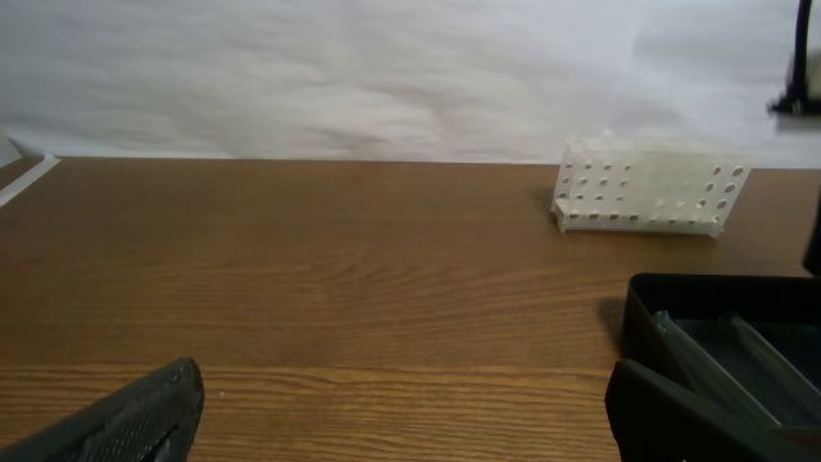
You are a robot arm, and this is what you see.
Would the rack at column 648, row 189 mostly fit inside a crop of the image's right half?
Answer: Yes.
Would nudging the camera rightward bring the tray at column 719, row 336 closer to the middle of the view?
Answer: Yes.
